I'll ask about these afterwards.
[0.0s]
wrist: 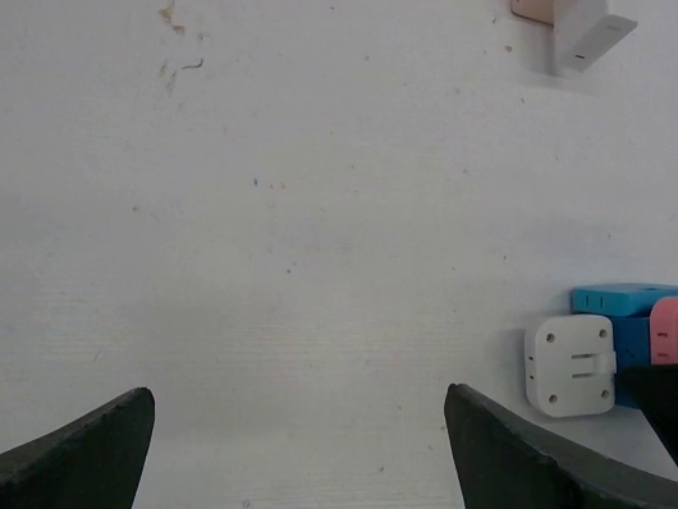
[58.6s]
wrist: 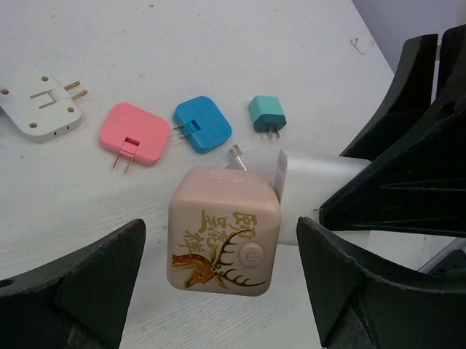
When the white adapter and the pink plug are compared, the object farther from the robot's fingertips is the white adapter.
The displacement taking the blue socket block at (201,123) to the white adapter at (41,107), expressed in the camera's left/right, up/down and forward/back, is 141 mm to the left, 2 mm up and 74 mm back.
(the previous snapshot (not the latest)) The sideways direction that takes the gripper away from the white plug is left.
